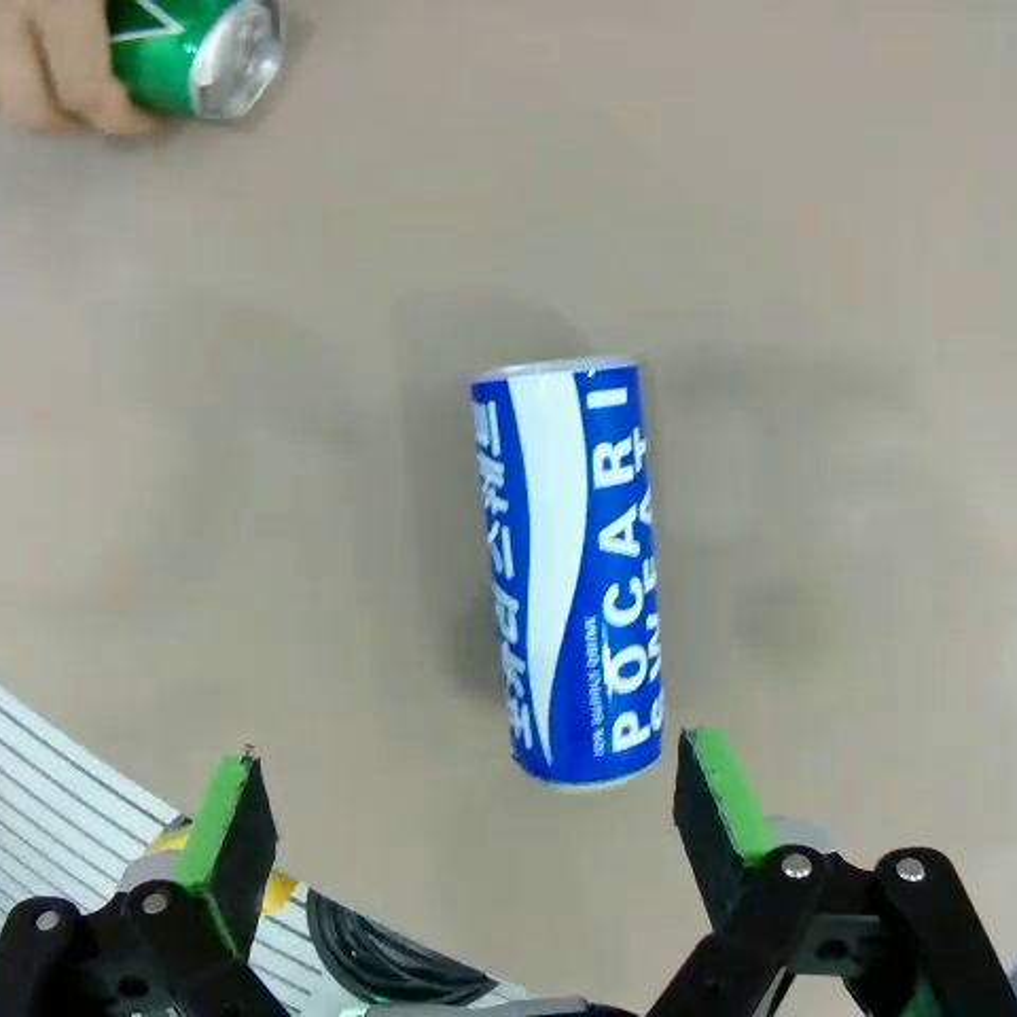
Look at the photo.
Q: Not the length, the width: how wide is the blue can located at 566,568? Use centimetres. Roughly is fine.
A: I'd put it at 5 centimetres.
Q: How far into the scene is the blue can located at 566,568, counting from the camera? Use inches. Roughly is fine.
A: 9 inches or so.
